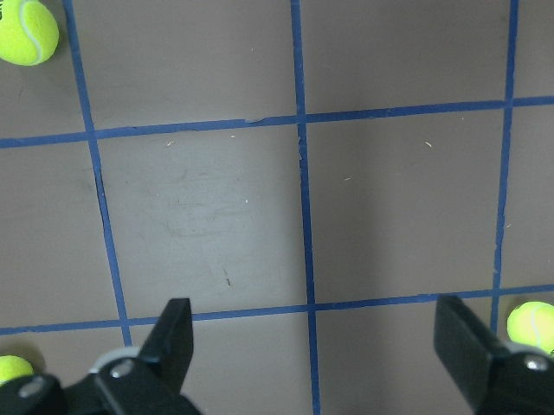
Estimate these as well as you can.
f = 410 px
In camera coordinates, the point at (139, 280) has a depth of 50.0 cm.
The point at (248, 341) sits 52.6 cm from the camera.
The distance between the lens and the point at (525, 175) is 48.3 cm.
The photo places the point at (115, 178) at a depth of 46.8 cm.
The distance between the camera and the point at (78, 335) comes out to 51.6 cm.
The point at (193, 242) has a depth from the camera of 49.0 cm.
